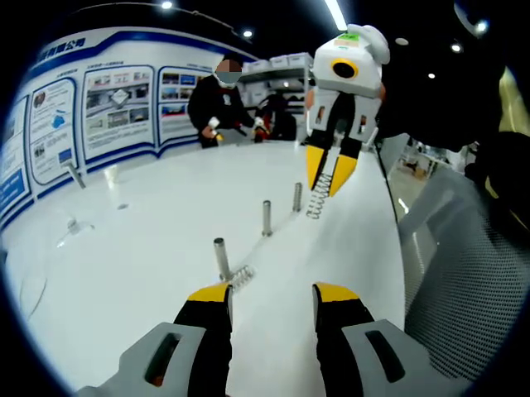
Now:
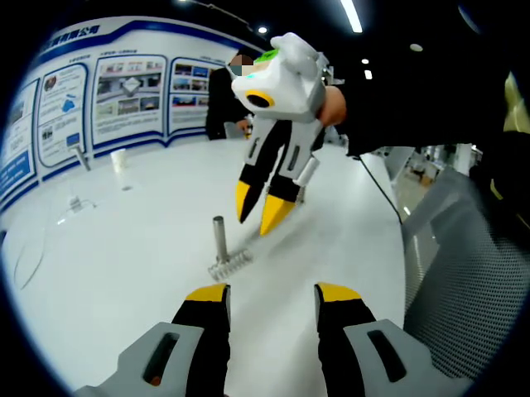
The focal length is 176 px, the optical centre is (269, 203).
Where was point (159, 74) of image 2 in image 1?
[147, 84]
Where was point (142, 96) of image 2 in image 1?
[131, 107]
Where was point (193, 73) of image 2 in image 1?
[180, 81]
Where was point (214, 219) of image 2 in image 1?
[215, 241]
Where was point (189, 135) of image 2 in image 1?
[180, 144]
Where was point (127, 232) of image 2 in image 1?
[128, 253]
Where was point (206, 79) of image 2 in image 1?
[194, 87]
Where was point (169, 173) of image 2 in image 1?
[163, 187]
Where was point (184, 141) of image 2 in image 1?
[175, 150]
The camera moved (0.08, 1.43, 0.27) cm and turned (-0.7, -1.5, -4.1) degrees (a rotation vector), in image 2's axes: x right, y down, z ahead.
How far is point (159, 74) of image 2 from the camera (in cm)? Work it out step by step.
Match in image 1: (147, 84)
Lens distortion: too large to triangulate
Depth ≈ 135.6 cm
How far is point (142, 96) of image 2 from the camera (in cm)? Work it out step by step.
Match in image 1: (131, 107)
Lens distortion: too large to triangulate
Depth ≈ 133.8 cm
